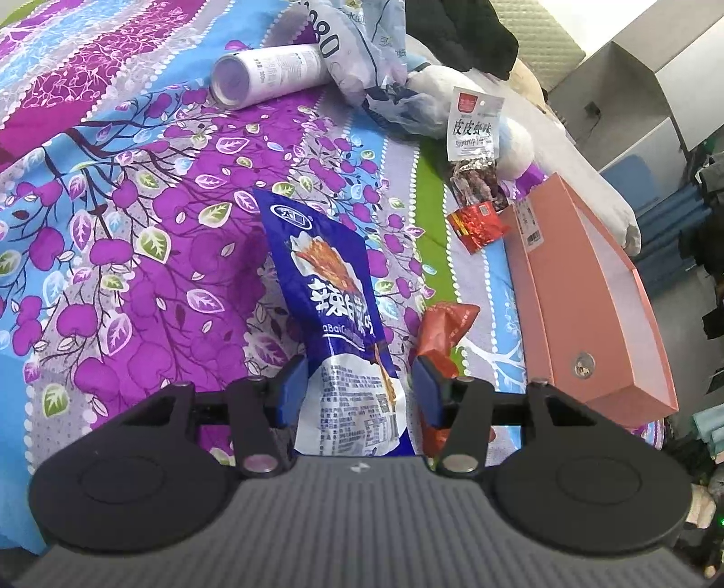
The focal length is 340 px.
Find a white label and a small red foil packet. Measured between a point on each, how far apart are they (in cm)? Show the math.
White label: at (475, 149), depth: about 41.6 cm
Small red foil packet: at (478, 224), depth: about 38.2 cm
Difference across the image: about 11.3 cm
Depth difference = 41.6 - 38.2 = 3.4 cm
Distance = sqrt(difference across the image^2 + depth difference^2) = sqrt(11.3^2 + 3.4^2) = 11.8 cm
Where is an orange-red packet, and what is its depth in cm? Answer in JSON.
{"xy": [446, 328], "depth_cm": 24.8}
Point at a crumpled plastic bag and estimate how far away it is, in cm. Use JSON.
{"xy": [371, 59], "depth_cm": 30.1}
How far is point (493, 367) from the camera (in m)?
0.311
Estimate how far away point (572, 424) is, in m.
0.073
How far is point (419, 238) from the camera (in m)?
0.335
